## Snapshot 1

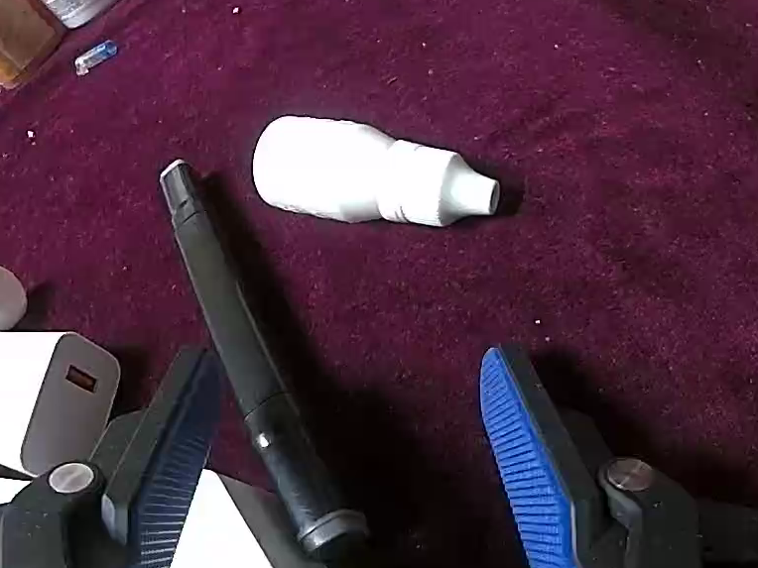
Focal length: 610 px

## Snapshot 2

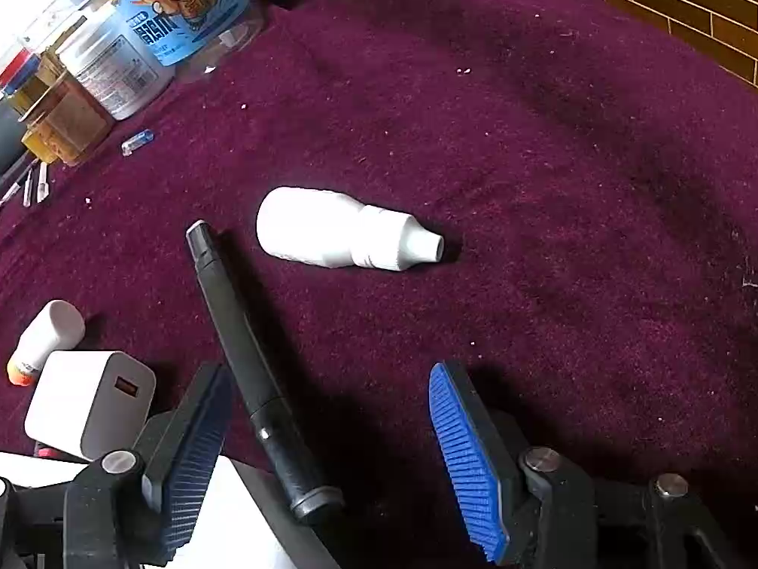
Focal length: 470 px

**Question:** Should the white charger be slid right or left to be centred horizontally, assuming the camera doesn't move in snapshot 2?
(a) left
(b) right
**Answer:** b

